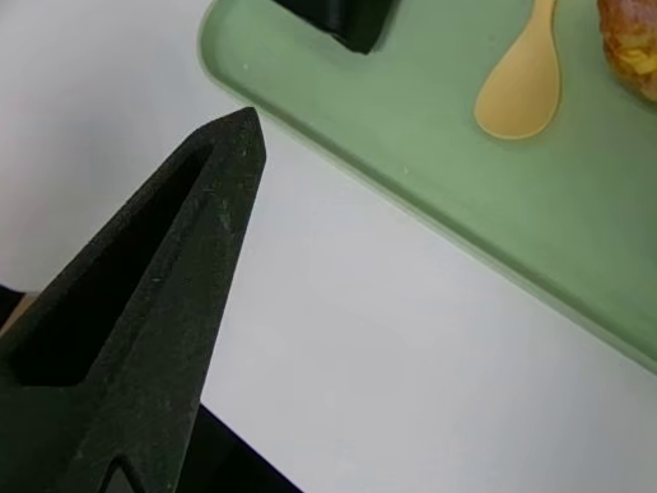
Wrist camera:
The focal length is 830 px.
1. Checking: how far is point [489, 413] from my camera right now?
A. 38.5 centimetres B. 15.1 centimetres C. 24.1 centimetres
A
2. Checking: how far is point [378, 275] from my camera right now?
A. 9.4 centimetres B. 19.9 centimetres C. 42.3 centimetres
C
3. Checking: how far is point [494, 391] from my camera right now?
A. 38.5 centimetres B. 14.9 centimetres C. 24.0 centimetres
A
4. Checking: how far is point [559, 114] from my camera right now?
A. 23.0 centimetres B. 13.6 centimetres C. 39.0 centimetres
C
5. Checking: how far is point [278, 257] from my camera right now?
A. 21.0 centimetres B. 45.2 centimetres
B
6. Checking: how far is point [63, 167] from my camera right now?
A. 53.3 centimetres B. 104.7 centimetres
A
